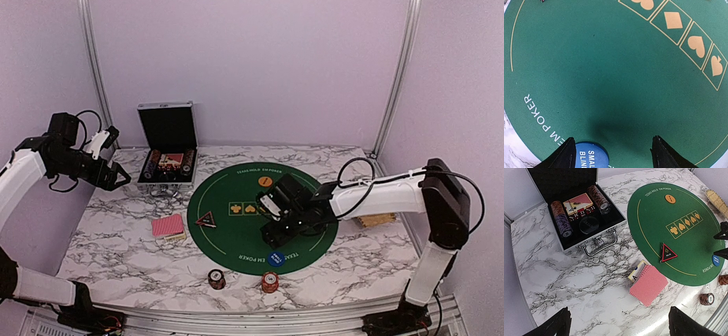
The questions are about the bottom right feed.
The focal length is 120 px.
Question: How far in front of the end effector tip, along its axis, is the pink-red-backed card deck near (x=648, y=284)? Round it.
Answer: Approximately 6 inches.

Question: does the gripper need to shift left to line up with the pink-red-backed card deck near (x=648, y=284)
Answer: no

